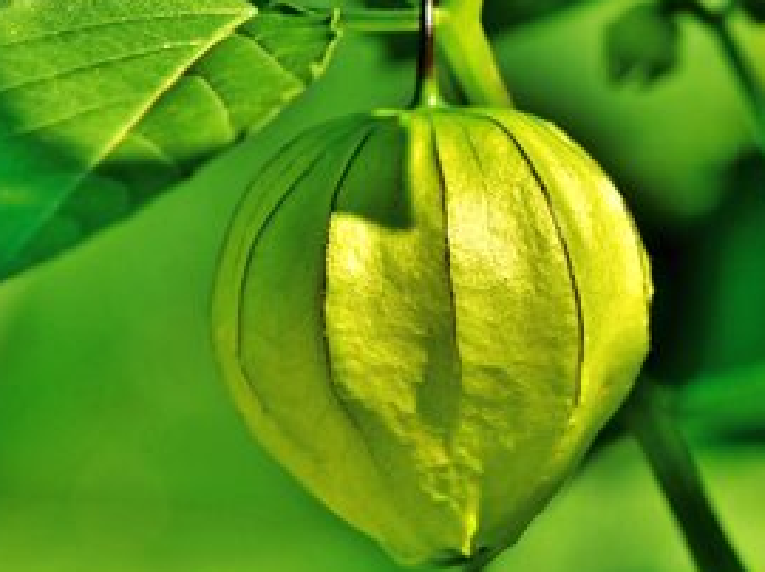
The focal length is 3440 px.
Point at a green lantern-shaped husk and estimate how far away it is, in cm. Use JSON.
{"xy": [432, 321], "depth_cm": 28.6}
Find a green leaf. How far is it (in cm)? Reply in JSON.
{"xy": [83, 111], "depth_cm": 26.3}
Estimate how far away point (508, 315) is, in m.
0.288
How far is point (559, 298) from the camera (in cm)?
28.9
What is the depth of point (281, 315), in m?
0.289
